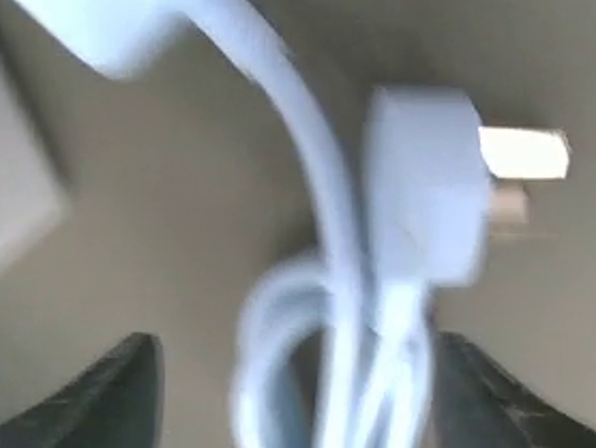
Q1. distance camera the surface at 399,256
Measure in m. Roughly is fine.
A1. 0.16 m

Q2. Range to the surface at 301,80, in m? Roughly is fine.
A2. 0.17 m

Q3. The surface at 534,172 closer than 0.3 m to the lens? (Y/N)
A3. Y

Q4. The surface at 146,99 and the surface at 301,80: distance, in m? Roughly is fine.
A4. 0.05 m

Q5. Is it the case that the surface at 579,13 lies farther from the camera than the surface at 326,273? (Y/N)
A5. N

